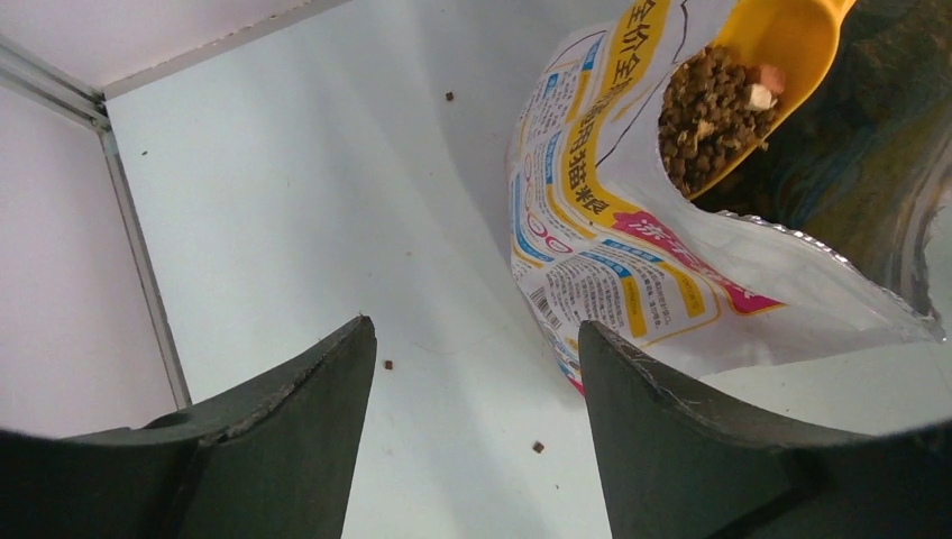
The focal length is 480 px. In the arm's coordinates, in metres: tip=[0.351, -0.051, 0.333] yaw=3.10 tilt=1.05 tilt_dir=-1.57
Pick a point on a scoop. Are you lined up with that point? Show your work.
Scoop: at (786, 45)
Spot straight below the gripper: (505, 344)
Offset right in the image ≈ 0.164 m
Offset up in the image ≈ 0.156 m
Image right, in the arm's axes = (cos(yaw), sin(yaw)) = (cos(3.10), sin(3.10)) = (-0.999, 0.042)
Image up, in the arm's axes = (-sin(yaw), cos(yaw)) = (-0.042, -0.999)
Move = offset right * image right + offset up * image up = 0.164 * (-0.999, 0.042) + 0.156 * (-0.042, -0.999) = (-0.170, -0.149) m
New position = tip + move = (0.351, -0.051) + (-0.170, -0.149) = (0.181, -0.200) m
Length of the move = sqrt((-0.170)^2 + (-0.149)^2) = 0.226 m
Lined up (within 0.02 m)? 0.226 >= 0.02, so no
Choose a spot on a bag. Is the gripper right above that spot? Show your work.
Bag: at (629, 247)
Spot straight below the gripper: (505, 344)
Offset right in the image ≈ 0.073 m
Offset up in the image ≈ 0.046 m
Image right, in the arm's axes = (cos(yaw), sin(yaw)) = (cos(3.10), sin(3.10)) = (-0.999, 0.042)
Image up, in the arm's axes = (-sin(yaw), cos(yaw)) = (-0.042, -0.999)
Move = offset right * image right + offset up * image up = 0.073 * (-0.999, 0.042) + 0.046 * (-0.042, -0.999) = (-0.075, -0.043) m
New position = tip + move = (0.351, -0.051) + (-0.075, -0.043) = (0.276, -0.094) m
Length of the move = sqrt((-0.075)^2 + (-0.043)^2) = 0.086 m
Lined up (within 0.02 m)? 0.086 >= 0.02, so no
